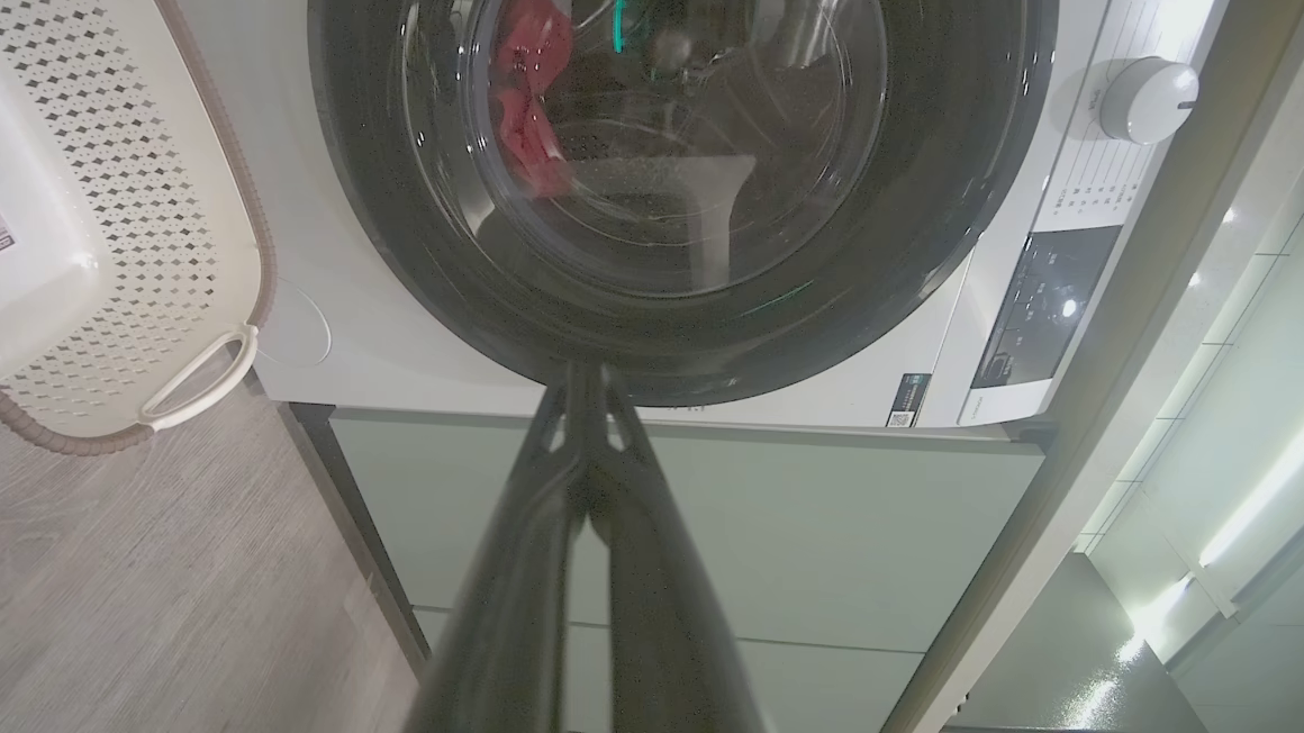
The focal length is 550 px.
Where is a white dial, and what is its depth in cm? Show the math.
Location: (1142, 99)
Edges: (1135, 143), (1158, 56)
Apparent span = sqrt((1158 - 1135)^2 + (143 - 56)^2) = 90 px
Actual span: about 5.7 cm
Distance from the camera = focal length * actual span / apparent span = 550 * 5.7 / 90 = 34.8 cm
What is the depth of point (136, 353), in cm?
42.6
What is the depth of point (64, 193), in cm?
43.7
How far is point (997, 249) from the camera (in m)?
0.446
